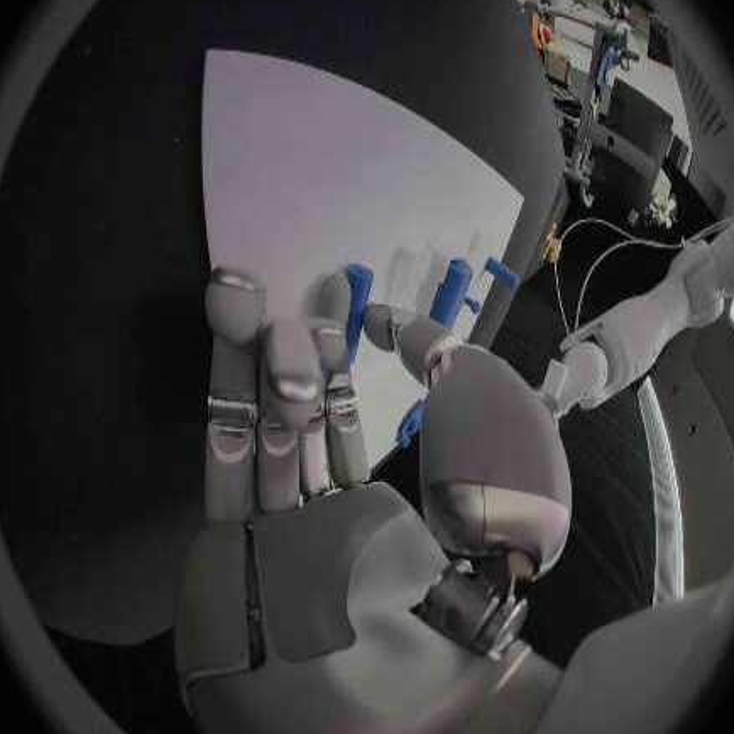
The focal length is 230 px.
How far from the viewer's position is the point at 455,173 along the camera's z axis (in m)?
0.137

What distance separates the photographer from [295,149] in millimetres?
70

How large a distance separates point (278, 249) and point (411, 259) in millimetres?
101

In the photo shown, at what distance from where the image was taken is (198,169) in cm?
5.3

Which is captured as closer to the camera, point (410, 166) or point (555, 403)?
point (410, 166)

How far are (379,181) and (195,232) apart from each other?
0.090m

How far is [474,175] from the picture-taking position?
0.152m

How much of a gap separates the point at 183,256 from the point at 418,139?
0.420 feet

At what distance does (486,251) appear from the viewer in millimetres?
242

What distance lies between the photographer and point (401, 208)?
0.124 m

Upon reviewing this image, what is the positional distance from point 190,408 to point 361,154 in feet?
0.440

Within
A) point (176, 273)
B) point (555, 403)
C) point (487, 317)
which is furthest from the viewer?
point (487, 317)

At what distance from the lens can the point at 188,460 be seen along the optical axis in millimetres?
112

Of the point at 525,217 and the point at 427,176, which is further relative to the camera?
the point at 525,217

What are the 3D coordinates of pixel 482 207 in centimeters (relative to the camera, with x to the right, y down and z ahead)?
(11.6, -12.7, 18.6)

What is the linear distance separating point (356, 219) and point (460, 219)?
0.384 feet

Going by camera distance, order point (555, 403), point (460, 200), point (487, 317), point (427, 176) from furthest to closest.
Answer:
point (487, 317) > point (555, 403) > point (460, 200) > point (427, 176)

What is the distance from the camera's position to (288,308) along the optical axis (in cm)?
11.0

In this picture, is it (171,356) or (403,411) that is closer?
(171,356)

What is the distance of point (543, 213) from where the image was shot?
1.381 feet

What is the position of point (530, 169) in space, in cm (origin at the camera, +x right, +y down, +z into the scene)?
(24.3, -23.2, 23.3)

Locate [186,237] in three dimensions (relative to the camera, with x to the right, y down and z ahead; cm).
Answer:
(-6.7, -3.8, 6.3)

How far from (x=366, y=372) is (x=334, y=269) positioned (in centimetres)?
9.4
